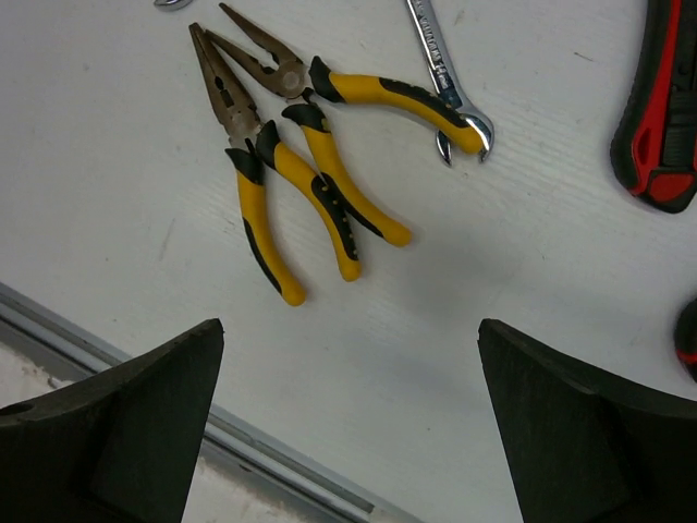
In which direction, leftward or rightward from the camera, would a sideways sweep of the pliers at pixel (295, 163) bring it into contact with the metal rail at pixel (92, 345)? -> leftward
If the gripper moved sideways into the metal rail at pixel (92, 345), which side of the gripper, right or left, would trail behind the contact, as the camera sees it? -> right
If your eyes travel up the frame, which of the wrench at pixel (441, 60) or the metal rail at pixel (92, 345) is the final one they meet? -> the wrench
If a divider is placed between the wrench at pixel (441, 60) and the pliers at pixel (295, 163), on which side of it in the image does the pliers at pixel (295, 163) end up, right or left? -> left
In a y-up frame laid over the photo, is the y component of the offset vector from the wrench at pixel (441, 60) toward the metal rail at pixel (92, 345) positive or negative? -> negative
